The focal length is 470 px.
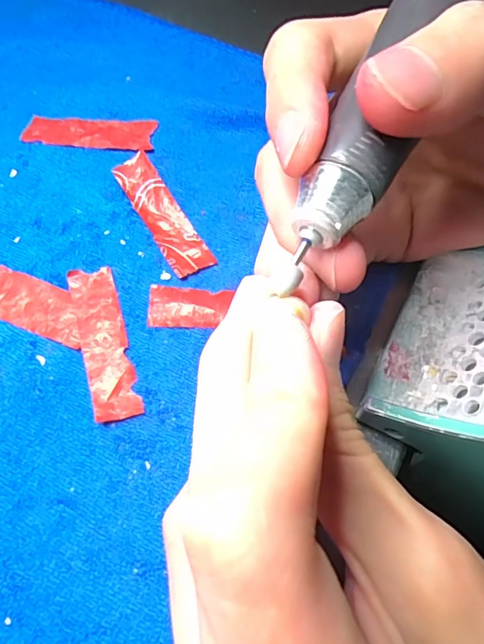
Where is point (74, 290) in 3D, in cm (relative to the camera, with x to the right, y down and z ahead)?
(-6.2, -1.1, 17.2)

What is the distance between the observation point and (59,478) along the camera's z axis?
145 mm

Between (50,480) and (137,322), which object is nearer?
(50,480)

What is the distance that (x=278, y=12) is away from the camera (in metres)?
0.364

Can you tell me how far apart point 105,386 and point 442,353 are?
0.114 m

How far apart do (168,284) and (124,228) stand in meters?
0.033

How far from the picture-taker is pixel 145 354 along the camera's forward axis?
0.164m

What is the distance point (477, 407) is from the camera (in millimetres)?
138

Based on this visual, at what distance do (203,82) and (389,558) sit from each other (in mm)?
217

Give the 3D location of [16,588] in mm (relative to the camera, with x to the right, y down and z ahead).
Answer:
(-64, 75, 132)

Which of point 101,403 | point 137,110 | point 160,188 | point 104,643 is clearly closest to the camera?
point 104,643

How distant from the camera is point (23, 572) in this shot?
5.26 inches

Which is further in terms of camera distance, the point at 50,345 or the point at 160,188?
the point at 160,188

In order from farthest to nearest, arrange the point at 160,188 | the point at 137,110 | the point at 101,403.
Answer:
the point at 137,110 → the point at 160,188 → the point at 101,403

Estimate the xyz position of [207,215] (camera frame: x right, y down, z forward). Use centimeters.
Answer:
(-1.4, -4.3, 19.1)

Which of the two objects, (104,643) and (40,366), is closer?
(104,643)

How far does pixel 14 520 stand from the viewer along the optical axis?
5.50 inches

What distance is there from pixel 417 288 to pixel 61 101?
180mm

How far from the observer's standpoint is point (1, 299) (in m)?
0.172

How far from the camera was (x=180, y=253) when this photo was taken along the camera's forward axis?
7.15 inches

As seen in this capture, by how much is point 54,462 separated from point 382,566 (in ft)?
0.337

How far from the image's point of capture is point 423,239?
16.6 centimetres
